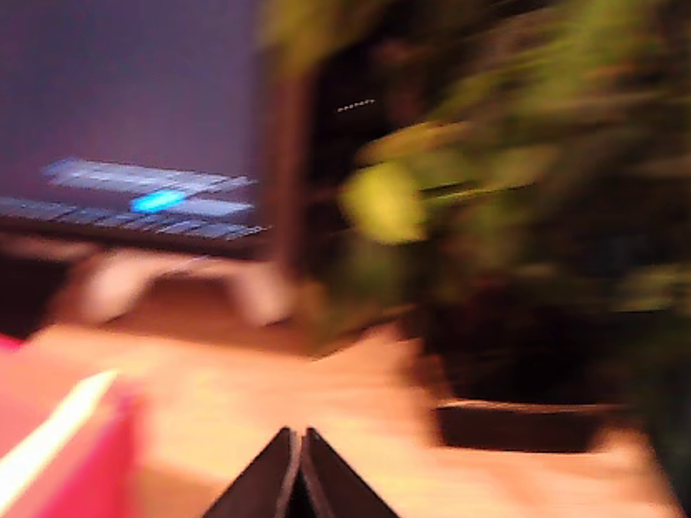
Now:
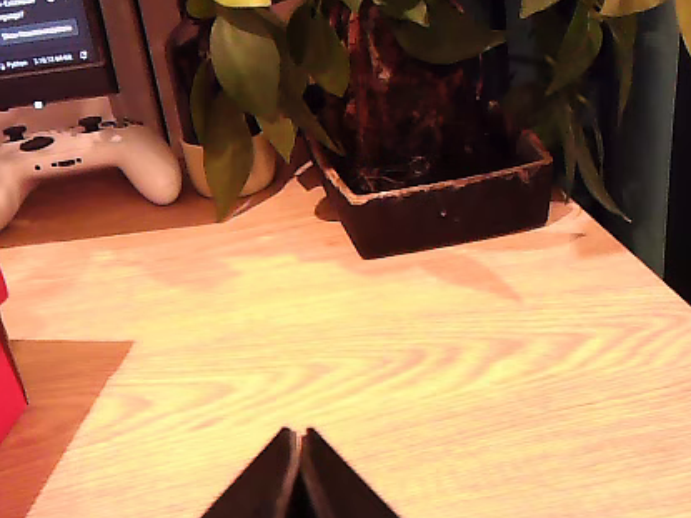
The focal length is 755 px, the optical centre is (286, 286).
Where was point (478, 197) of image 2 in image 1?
[543, 420]
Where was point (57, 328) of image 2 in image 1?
[166, 447]
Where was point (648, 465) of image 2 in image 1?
out of view
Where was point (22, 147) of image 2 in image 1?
hidden
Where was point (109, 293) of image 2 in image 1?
[211, 419]
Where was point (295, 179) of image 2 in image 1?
[385, 327]
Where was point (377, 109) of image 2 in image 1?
[476, 308]
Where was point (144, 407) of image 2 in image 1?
out of view
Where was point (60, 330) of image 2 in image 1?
[168, 450]
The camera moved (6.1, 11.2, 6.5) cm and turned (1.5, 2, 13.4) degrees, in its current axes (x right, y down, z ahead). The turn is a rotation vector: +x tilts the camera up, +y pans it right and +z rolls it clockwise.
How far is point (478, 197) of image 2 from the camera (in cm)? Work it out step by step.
Match in image 1: (543, 420)
Lens distortion: small
Without the rotation = (543, 420) rotated by (-1.5, -2, -13.4) degrees = (541, 379)
Disparity in y = 379 - 197 = 182 px
Pixels from centre = 379 - 286 = 93 px
Depth = (focal length * move down - pixels from centre * move ahead) / disparity = (755 * 11.2 - 93 * 6.5) / 182 = (8456 - 604.5) / 182 = 7851.5 / 182 = 43.1 cm
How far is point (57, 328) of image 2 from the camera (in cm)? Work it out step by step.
Match in image 1: (166, 447)
Lens distortion: small
Without the rotation = (166, 447) rotated by (-1.5, -2, -13.4) degrees = (182, 495)
Disparity in y = 495 - 328 = 167 px
Pixels from centre = 495 - 286 = 209 px
Depth = (focal length * move down - pixels from centre * move ahead) / disparity = (755 * 11.2 - 209 * 6.5) / 167 = (8456 - 1358.5) / 167 = 7097.5 / 167 = 42.5 cm
